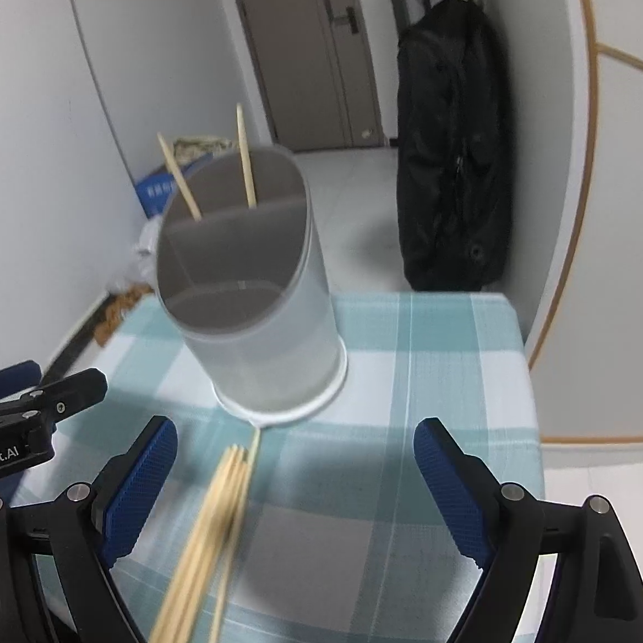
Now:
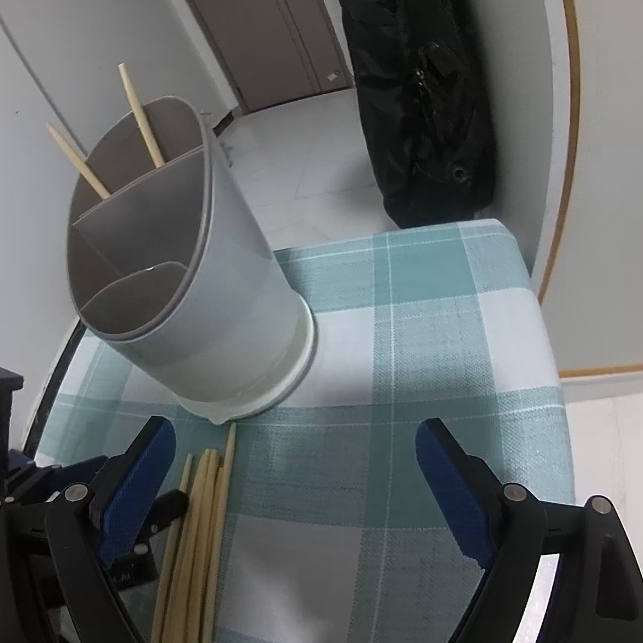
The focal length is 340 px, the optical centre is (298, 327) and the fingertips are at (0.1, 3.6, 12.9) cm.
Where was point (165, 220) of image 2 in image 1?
[254, 248]
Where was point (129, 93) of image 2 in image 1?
[241, 138]
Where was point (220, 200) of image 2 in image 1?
[312, 244]
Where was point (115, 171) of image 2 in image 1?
[205, 195]
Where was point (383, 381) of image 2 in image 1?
[399, 410]
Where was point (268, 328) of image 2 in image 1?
[319, 353]
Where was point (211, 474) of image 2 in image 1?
[237, 468]
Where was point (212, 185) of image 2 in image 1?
[310, 231]
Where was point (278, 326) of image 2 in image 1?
[324, 354]
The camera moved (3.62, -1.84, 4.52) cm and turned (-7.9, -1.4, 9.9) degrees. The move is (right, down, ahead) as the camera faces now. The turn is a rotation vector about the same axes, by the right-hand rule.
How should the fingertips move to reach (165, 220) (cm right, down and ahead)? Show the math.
Same point in image 1: (254, 248)
Lens distortion: too large to triangulate
Estimated depth ~ 16.8 cm
Right of the camera ~ -7.2 cm
Down from the camera ~ -5.8 cm
From the fingertips = (right, down, depth) - fingertips = (-7.2, -5.8, 16.8) - (0.1, 3.6, 12.9) = (-7.3, -9.4, 3.9) cm
Between the fingers? no
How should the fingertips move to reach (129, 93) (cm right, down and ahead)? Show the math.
Same point in image 1: (241, 138)
Lens distortion: too large to triangulate
Estimated depth ~ 14.1 cm
Right of the camera ~ -9.6 cm
Down from the camera ~ -13.3 cm
From the fingertips = (right, down, depth) - fingertips = (-9.6, -13.3, 14.1) - (0.1, 3.6, 12.9) = (-9.7, -16.9, 1.2) cm
Between the fingers? no
